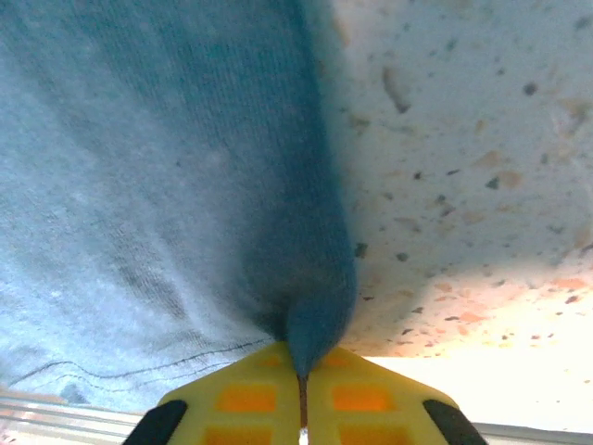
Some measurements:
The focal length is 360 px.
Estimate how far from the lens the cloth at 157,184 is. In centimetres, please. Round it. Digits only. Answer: 6
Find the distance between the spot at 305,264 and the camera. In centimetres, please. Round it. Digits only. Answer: 7
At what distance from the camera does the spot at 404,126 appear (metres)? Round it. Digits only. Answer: 0.05
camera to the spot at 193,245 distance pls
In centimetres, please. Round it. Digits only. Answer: 7
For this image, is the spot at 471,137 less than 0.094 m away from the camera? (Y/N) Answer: Y.
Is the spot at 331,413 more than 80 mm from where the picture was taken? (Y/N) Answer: N.
